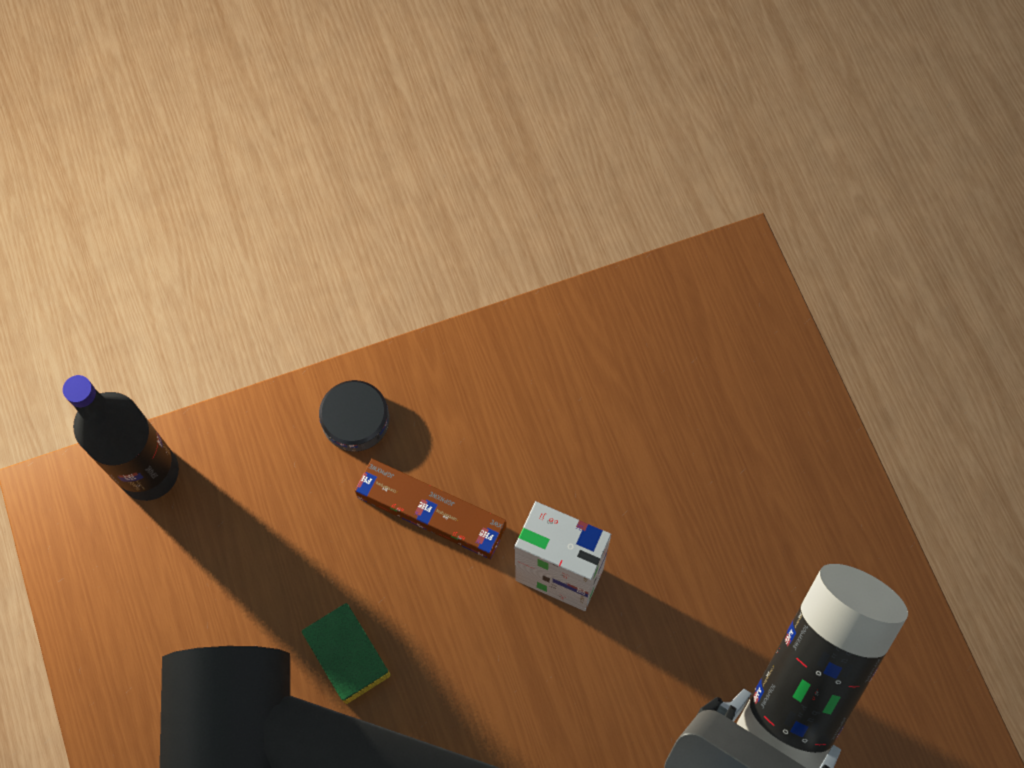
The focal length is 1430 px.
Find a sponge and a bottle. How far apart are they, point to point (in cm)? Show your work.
Sponge: pixel (345, 653), depth: about 166.2 cm
Bottle: pixel (121, 440), depth: about 158.2 cm
Difference in the image plane: about 34.6 cm
Depth difference = 166.2 - 158.2 = 8.0 cm
Total distance = sqrt(difference in the image plane^2 + depth difference^2) = sqrt(34.6^2 + 8.0^2) = 35.5 cm
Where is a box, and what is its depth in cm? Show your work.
Pixel: (431, 508)
Opposite edges: (362, 477), (499, 540)
Span in the image = sqrt((499 - 362)^2 + (540 - 477)^2) = 151 px
Real span: about 18.4 cm
Distance = focal length * real span / span in the image = 1430 * 18.4 / 151 = 174.3 cm
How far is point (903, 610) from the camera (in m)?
1.318
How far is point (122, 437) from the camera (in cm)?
158.1
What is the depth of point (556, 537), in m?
1.564
